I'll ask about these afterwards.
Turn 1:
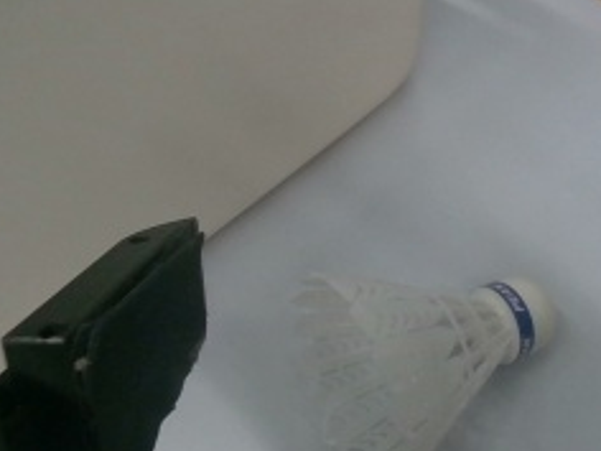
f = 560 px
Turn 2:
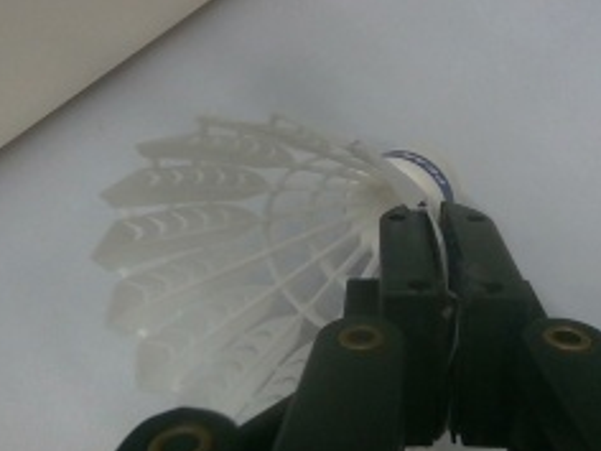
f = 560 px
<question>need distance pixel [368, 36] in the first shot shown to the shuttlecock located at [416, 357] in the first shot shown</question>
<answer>Around 11.6 centimeters, point to point.</answer>
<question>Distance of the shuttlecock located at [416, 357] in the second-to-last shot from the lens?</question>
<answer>Maybe 13.7 centimeters.</answer>
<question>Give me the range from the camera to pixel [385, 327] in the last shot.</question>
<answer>About 7.5 centimeters.</answer>
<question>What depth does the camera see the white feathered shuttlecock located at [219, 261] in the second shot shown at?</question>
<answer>That's 15.0 centimeters.</answer>
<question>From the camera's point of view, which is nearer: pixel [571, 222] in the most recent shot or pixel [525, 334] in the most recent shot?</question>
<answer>Closer: pixel [525, 334] in the most recent shot</answer>
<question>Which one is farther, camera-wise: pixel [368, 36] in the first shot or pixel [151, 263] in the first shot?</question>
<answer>The farther one is pixel [368, 36] in the first shot.</answer>
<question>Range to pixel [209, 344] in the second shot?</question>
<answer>Looks like 13.6 centimeters.</answer>
